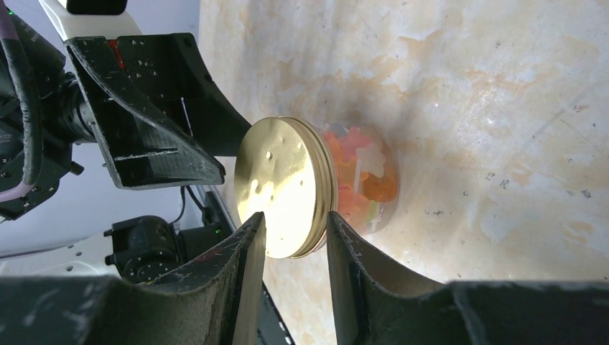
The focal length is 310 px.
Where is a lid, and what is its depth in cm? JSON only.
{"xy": [280, 180], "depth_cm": 17.2}
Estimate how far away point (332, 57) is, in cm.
23.4
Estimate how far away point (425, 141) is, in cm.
17.1
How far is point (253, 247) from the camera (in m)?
0.105
